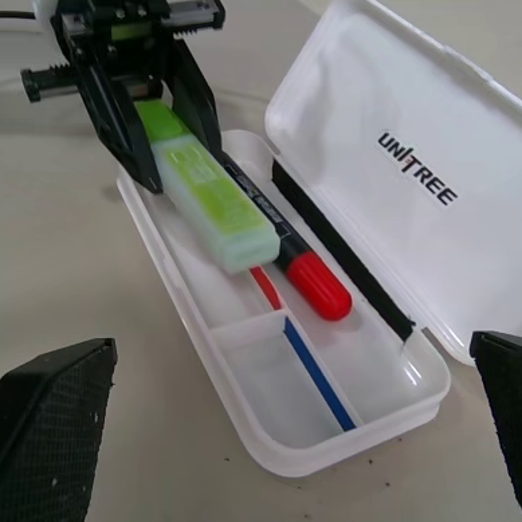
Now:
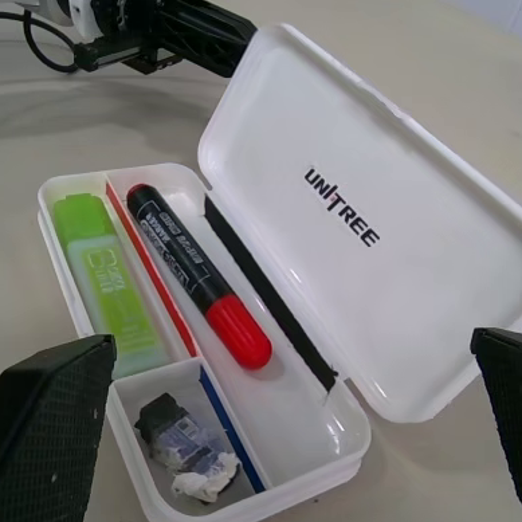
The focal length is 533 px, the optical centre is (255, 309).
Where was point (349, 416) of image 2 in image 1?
[426, 363]
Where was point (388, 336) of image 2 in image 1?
[465, 288]
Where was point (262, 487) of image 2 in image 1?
[351, 425]
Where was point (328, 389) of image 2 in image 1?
[404, 339]
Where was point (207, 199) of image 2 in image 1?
[275, 163]
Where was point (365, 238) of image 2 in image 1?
[442, 197]
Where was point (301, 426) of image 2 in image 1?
[382, 373]
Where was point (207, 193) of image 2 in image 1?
[275, 158]
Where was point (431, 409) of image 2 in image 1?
hidden
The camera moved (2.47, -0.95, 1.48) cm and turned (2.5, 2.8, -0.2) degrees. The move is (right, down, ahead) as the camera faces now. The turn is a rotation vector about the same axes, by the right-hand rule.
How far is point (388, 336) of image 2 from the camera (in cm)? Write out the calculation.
Match in image 1: (465, 288)
Lens distortion: small
Without the rotation = (465, 288) rotated by (-2.5, -2.8, 0.2) degrees = (435, 312)
Parallax in x = 435 − 388 = 47 px
Pixels from centre = 435 − 255 = 180 px
Depth = (focal length × move right − pixels from centre × move ahead) ÷ parallax = (533 × 2.47 − 180 × 1.48) ÷ 47 = (1316.51 − 266.4) ÷ 47 = 1050.11 ÷ 47 = 22.3 cm
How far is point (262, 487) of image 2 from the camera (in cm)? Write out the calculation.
Match in image 1: (351, 425)
Lens distortion: small
Without the rotation = (351, 425) rotated by (-2.5, -2.8, 0.2) degrees = (325, 449)
Parallax in x = 325 − 262 = 63 px
Pixels from centre = 325 − 255 = 70 px
Depth = (focal length × move right − pixels from centre × move ahead) ÷ parallax = (533 × 2.47 − 70 × 1.48) ÷ 63 = (1316.51 − 103.6) ÷ 63 = 1212.91 ÷ 63 = 19.3 cm
